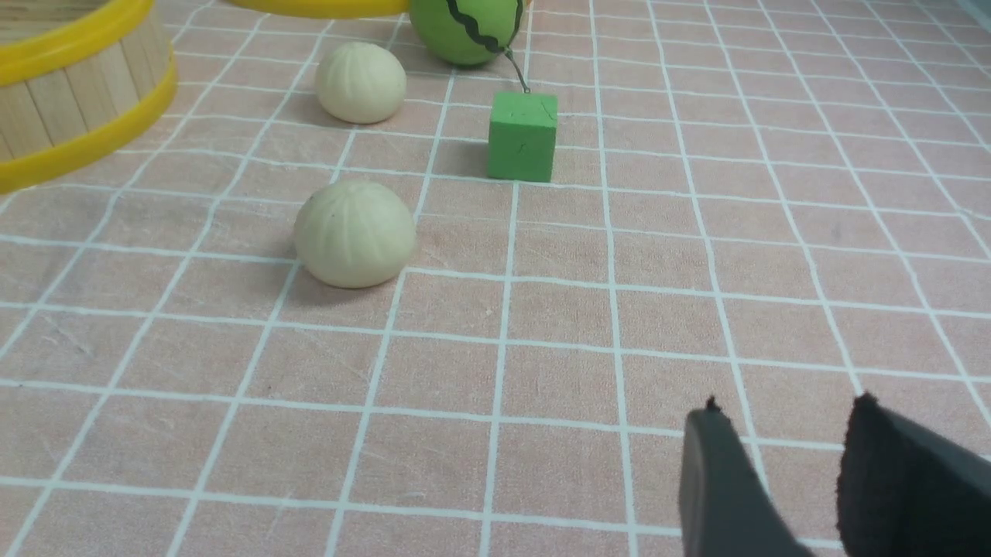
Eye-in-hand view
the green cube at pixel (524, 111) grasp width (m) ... 0.036
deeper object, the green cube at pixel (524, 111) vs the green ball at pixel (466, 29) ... green ball
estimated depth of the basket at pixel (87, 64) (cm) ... 36.4
